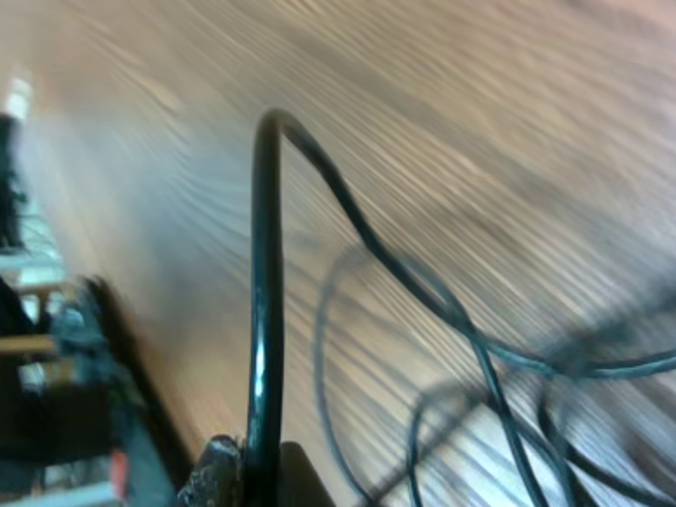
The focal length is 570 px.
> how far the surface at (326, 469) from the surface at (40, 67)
67.1 cm
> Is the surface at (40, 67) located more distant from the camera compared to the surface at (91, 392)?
yes
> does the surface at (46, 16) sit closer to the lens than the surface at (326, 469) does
no
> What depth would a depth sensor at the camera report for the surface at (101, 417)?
40.3 cm
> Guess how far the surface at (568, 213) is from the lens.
22.4 cm
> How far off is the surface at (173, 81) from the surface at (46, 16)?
39.3 cm
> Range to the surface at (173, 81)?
44.9 cm
